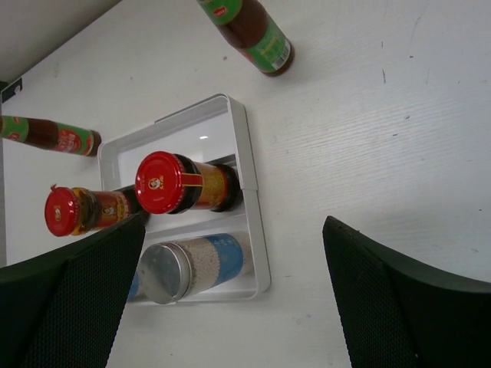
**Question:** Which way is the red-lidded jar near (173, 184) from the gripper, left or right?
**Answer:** Looks like left.

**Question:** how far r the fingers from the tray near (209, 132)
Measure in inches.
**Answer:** The tray near (209, 132) is 12.5 in away.

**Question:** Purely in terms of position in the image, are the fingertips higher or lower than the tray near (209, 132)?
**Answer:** In the image, the fingertips appear lower than the tray near (209, 132).

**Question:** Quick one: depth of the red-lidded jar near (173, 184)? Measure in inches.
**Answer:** 11.7 in.

